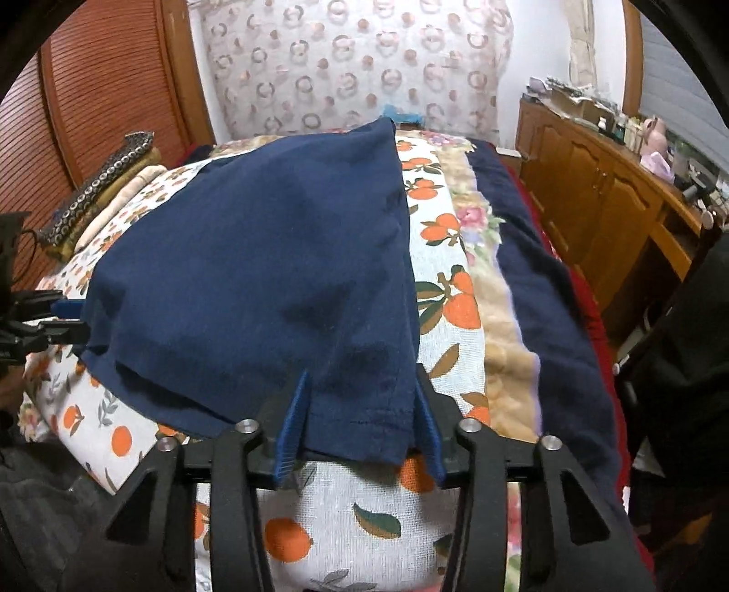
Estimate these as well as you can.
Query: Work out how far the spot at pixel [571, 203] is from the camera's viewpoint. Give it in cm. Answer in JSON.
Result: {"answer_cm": 108.0}
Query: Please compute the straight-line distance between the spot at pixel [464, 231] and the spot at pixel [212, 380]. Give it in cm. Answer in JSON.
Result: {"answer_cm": 66.7}
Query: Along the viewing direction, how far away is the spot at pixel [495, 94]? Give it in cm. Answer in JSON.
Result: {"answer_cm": 141.6}
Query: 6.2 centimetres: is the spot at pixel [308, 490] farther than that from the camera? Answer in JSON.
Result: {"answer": true}
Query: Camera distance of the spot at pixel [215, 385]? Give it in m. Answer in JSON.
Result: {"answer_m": 0.121}
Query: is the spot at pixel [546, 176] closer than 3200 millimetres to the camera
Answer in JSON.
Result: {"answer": true}
